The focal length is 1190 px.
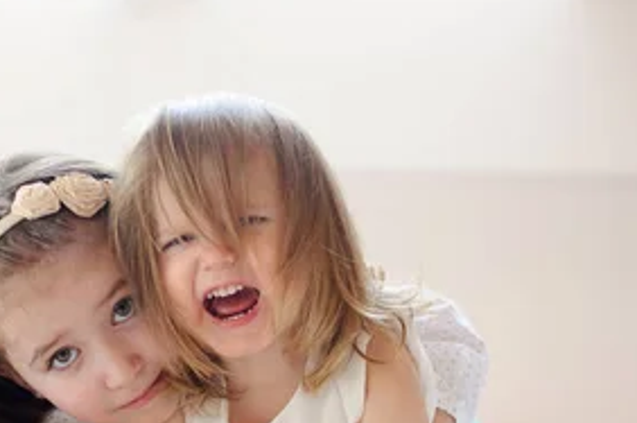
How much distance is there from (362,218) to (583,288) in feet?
1.54

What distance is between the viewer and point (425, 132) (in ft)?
7.79

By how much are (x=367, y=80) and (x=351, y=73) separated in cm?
3

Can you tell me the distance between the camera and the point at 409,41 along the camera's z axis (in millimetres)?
2393

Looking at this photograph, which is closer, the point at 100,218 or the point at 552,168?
the point at 100,218

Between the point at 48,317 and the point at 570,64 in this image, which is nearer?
the point at 48,317

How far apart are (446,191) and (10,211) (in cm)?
143

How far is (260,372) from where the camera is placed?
3.82 ft

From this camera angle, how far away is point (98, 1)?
99.1 inches

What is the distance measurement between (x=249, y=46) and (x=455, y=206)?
1.75ft

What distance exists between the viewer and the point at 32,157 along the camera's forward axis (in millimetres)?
1274

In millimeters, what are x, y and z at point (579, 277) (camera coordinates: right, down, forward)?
(524, 133, 2422)

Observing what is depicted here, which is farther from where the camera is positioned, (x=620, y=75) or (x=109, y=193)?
(x=620, y=75)

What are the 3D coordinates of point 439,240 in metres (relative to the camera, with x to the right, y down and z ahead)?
(0.25, 0.06, 2.48)

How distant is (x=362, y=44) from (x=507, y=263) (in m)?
0.53

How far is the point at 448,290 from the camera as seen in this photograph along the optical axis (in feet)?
8.09

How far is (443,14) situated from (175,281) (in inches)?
56.8

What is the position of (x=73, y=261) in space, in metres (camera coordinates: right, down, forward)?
(-0.24, 0.05, 1.13)

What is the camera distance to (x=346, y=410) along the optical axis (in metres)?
1.13

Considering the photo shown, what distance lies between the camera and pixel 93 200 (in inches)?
45.9

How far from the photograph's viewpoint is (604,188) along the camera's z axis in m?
2.41
